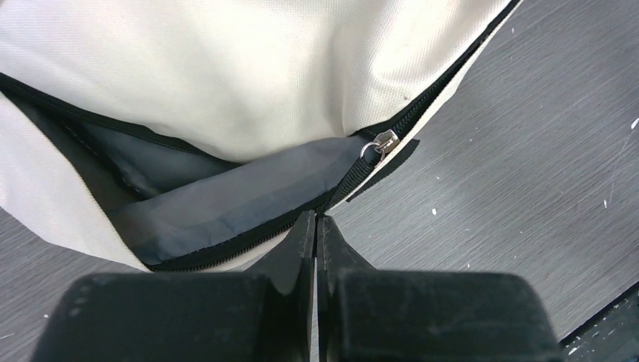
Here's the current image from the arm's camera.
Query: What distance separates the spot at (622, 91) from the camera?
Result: 12.3 inches
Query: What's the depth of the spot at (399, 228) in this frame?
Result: 11.0 inches
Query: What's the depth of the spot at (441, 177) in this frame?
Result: 11.1 inches
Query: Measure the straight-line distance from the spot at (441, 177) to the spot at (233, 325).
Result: 10.8 inches
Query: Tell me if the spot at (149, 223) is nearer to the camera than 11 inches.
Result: yes
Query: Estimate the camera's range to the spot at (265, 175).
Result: 7.6 inches
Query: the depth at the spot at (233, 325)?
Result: 1.4 inches
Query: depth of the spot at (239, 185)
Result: 7.4 inches
